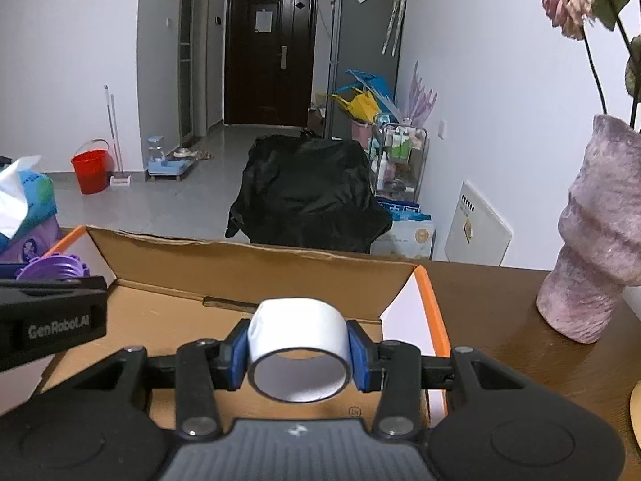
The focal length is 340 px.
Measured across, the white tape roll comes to 4 centimeters.
